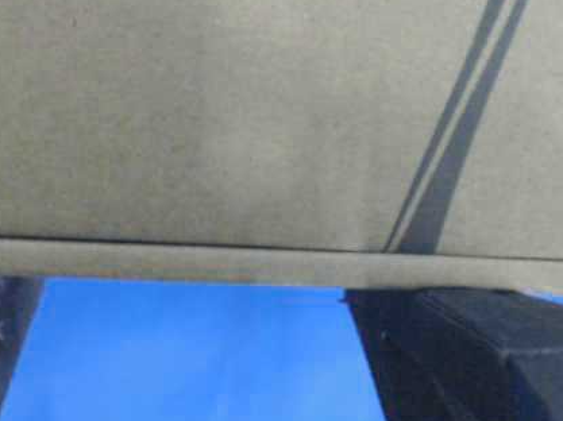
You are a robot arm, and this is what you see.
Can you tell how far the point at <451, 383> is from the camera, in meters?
The depth is 0.111 m.
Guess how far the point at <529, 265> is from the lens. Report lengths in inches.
4.7 in.
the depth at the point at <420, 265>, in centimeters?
Around 11.9 cm.
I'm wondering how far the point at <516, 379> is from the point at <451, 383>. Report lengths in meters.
Roughly 0.019 m.
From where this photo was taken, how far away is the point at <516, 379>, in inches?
Around 3.7 in.
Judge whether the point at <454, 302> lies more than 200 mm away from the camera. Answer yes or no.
no
